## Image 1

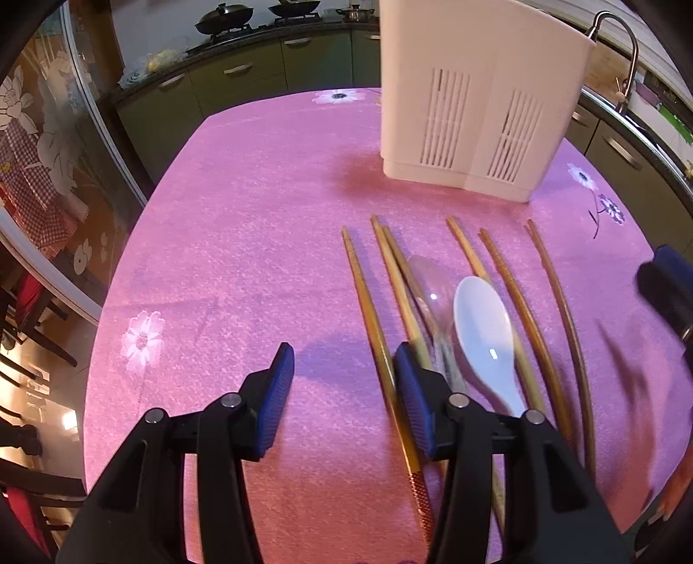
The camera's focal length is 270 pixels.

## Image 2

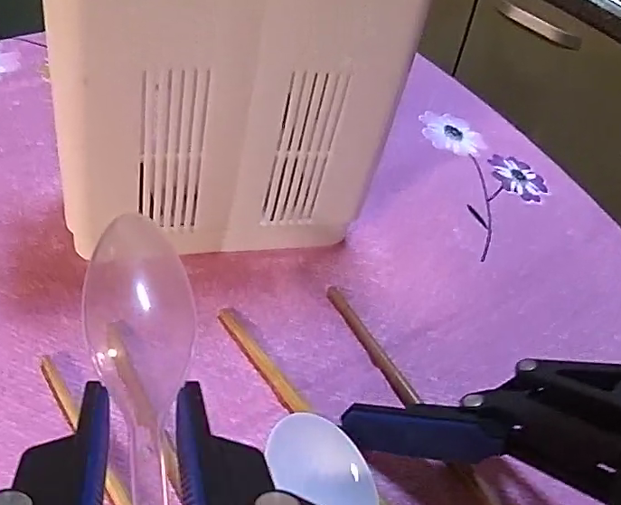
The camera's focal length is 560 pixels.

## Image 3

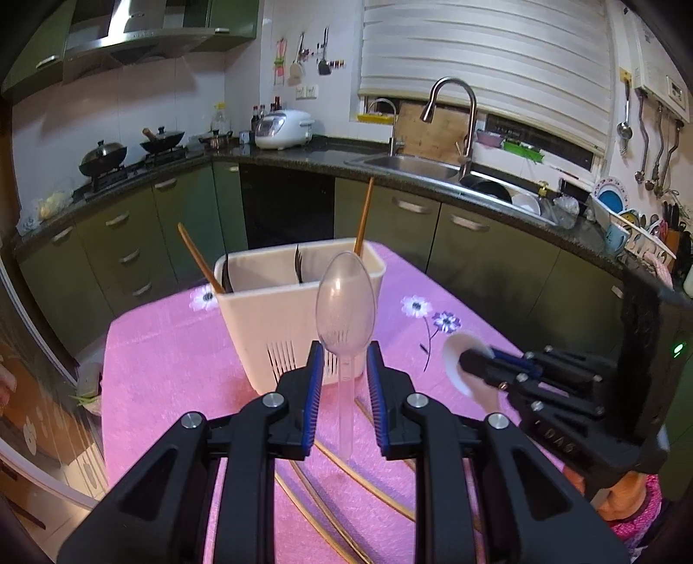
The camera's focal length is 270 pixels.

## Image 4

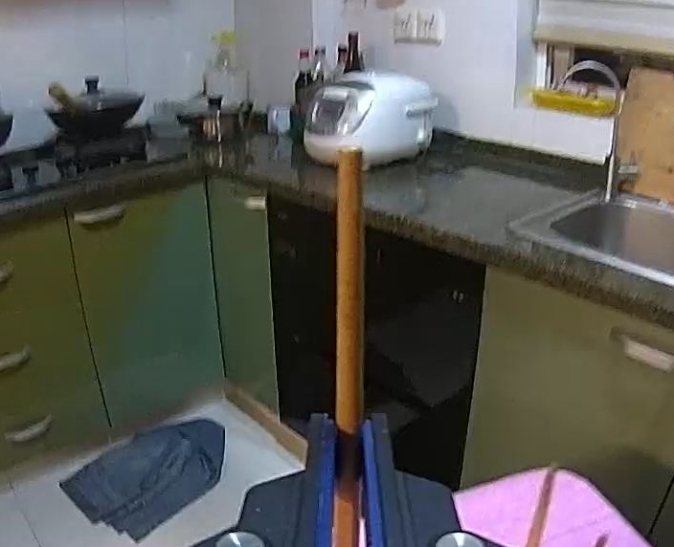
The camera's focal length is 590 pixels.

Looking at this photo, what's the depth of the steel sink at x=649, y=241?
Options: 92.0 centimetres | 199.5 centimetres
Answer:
92.0 centimetres
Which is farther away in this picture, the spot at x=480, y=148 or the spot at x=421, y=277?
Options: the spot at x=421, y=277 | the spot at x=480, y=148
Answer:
the spot at x=480, y=148
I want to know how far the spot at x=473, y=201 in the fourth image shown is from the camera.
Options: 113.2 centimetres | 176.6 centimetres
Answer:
113.2 centimetres
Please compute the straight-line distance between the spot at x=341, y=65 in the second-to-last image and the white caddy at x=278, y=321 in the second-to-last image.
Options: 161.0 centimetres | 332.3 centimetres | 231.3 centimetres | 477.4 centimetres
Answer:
161.0 centimetres
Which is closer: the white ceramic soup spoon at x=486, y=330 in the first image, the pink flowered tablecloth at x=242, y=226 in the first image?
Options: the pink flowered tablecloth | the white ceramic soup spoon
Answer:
the white ceramic soup spoon
